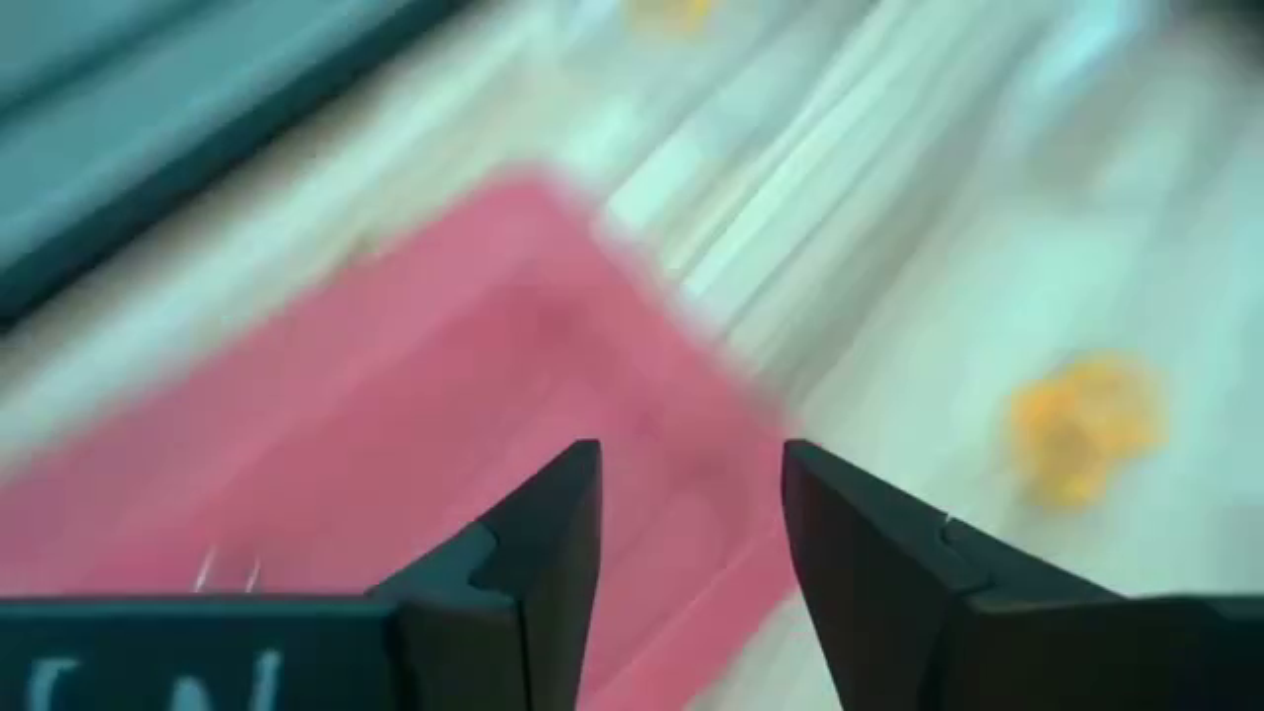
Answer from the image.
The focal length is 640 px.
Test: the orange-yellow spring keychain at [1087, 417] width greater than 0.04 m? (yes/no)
Yes
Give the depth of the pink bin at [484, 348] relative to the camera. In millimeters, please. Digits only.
279
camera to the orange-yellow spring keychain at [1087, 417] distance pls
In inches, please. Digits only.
12.5
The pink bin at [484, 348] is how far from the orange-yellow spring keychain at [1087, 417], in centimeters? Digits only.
29.7
